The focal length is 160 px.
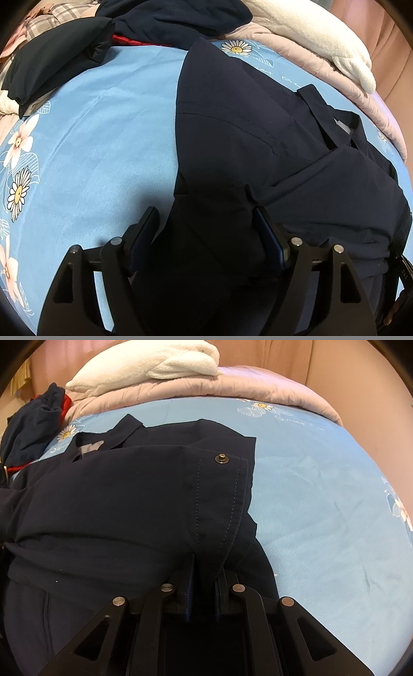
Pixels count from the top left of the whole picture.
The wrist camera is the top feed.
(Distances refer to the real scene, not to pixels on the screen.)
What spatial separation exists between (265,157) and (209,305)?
12.6cm

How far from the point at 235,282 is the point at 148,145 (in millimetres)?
129

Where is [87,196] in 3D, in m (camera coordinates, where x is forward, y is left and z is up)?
(0.101, 0.098, -0.023)

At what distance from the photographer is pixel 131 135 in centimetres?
13.7

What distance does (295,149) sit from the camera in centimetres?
14.1

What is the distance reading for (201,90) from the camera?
0.142 m

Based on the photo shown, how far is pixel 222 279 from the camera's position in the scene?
8.6cm

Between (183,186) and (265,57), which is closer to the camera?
(183,186)

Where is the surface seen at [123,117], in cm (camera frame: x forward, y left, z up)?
(14.6, 8.9, 5.5)

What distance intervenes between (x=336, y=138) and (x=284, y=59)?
30.0 cm

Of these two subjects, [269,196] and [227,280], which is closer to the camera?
[227,280]

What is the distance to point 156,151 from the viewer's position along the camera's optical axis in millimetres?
132

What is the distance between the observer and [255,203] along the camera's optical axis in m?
0.118

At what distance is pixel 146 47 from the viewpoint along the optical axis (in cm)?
24.0

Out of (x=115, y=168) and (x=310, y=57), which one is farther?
(x=310, y=57)

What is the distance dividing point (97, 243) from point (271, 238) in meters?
0.117

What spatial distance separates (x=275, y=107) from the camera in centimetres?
15.3
